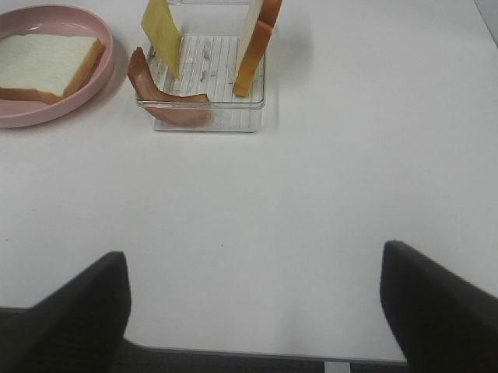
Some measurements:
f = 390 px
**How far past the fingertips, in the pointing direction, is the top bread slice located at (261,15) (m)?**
about 0.303 metres

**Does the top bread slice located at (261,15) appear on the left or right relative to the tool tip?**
right

